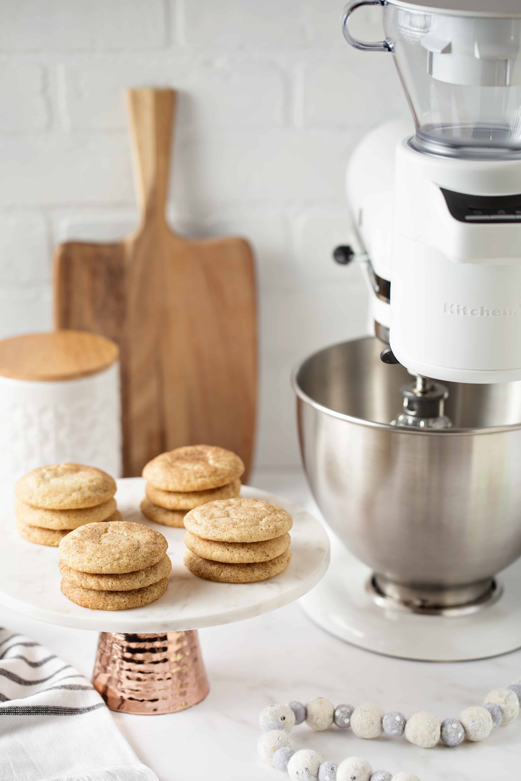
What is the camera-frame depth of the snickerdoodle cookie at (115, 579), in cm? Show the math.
Edges: (62, 576), (171, 568)
Physical size across the view ~ 7.3 cm
Apparent size = sqrt((171 - 62)**2 + (576 - 568)**2) = 109 px
Focal length ~ 1890 px
Depth = focal length * physical size / apparent size = 1890 * 7.3 / 109 = 126.6 cm
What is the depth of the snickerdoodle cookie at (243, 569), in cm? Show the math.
Edges: (184, 563), (289, 562)
Physical size across the view ~ 7.2 cm
Apparent size = sqrt((289 - 184)**2 + (563 - 562)**2) = 105 px
Depth = focal length * physical size / apparent size = 1890 * 7.2 / 105 = 129.6 cm
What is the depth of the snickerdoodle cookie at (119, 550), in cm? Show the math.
Edges: (58, 549), (167, 545)
Physical size across the view ~ 7.3 cm
Apparent size = sqrt((167 - 58)**2 + (549 - 545)**2) = 109 px
Depth = focal length * physical size / apparent size = 1890 * 7.3 / 109 = 126.6 cm
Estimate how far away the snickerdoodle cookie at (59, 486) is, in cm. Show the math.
Edges: (14, 486), (116, 486)
Physical size across the view ~ 7.2 cm
Apparent size = 116 - 14 = 102 px
Depth = focal length * physical size / apparent size = 1890 * 7.2 / 102 = 133.4 cm
